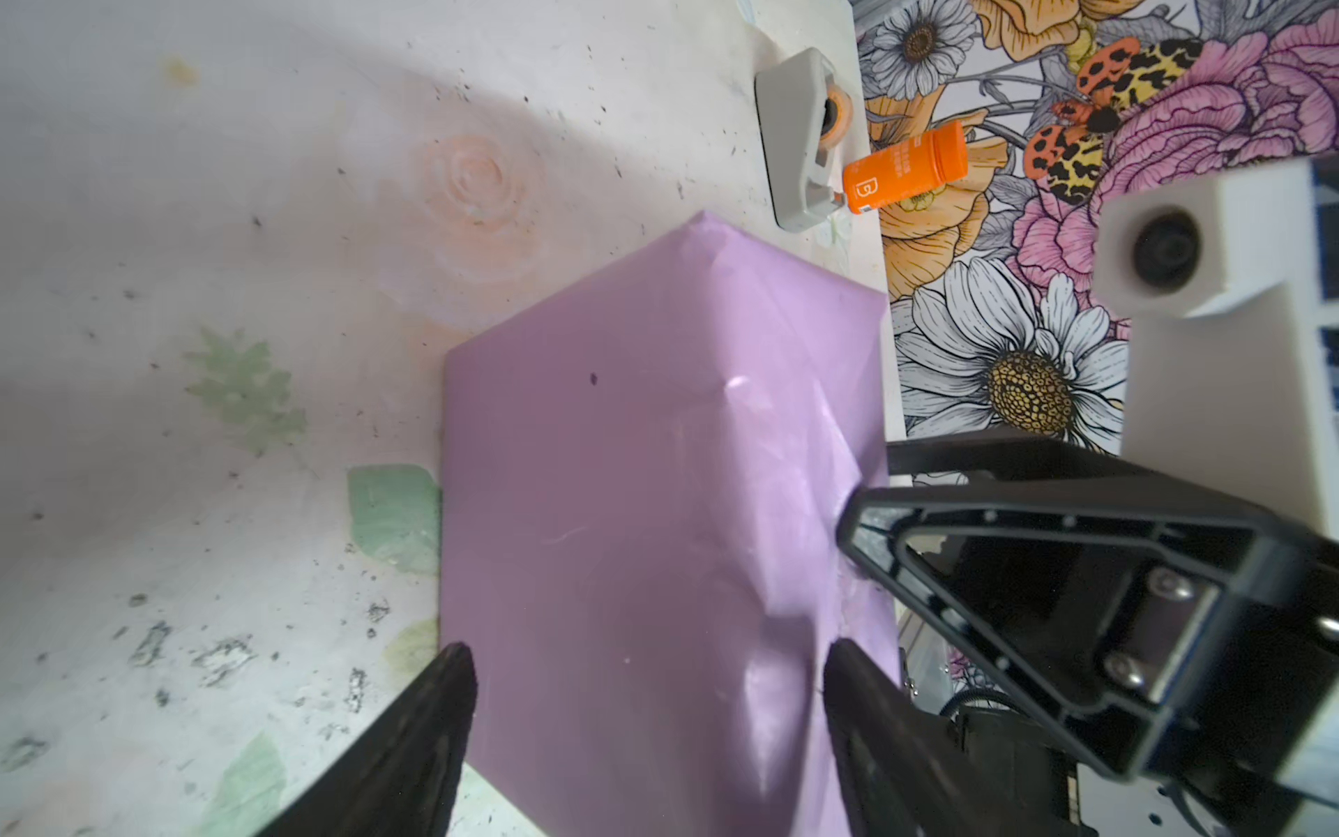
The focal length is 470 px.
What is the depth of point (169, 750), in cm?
11.8
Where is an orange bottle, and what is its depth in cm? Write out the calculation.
Position in the image: (913, 167)
Edges: (897, 144), (916, 194)
Span in pixels = √((916 - 897)² + (194 - 144)²) = 53 px
Physical span ≈ 5.1 cm
Depth = focal length × physical span / span in pixels = 470 × 5.1 / 53 = 45.2 cm
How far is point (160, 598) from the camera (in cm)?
11.9
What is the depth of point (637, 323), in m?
0.104
